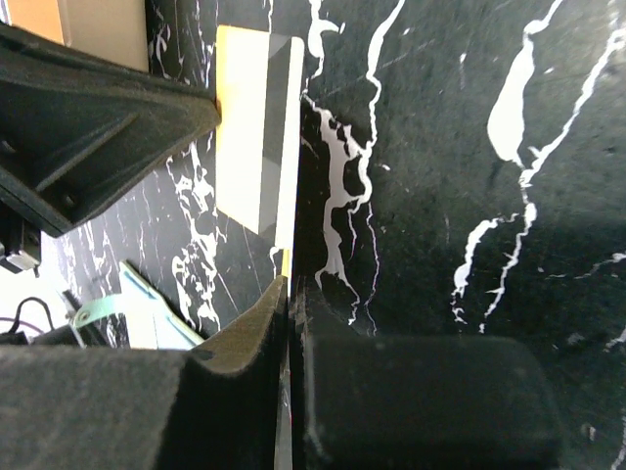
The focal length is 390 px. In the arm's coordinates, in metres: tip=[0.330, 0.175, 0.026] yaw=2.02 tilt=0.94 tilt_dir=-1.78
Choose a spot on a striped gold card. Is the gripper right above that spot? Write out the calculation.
Striped gold card: pixel (259, 64)
Going straight down, the gripper lands at: (320, 270)
Offset right in the picture ≈ -0.034 m
Offset up in the picture ≈ 0.079 m
Picture right, in the arm's axes = (cos(yaw), sin(yaw)) = (cos(2.02), sin(2.02)) = (-0.434, 0.901)
Picture up, in the arm's axes = (-sin(yaw), cos(yaw)) = (-0.901, -0.434)
Move = offset right × picture right + offset up × picture up = -0.034 × (-0.434, 0.901) + 0.079 × (-0.901, -0.434) = (-0.056, -0.065) m
Target = tip + move = (0.330, 0.175) + (-0.056, -0.065) = (0.274, 0.110) m
Length of the move = √((-0.056)² + (-0.065)²) = 0.086 m
Lined up (within 0.02 m)? 0.086 ≥ 0.02, so no
